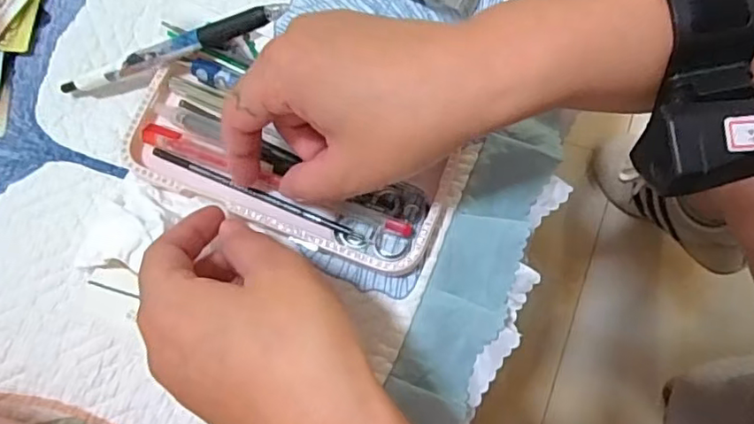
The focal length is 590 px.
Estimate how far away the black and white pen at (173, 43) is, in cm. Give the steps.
Edges: (61, 88), (284, 11)
Actual size across the line of sight ≈ 12.6 cm
Size in pixels = sqrt((284 - 61)^2 + (88 - 11)^2) = 236 px
Depth = focal length * actual size / size in pixels = 590 * 12.6 / 236 = 31.5 cm
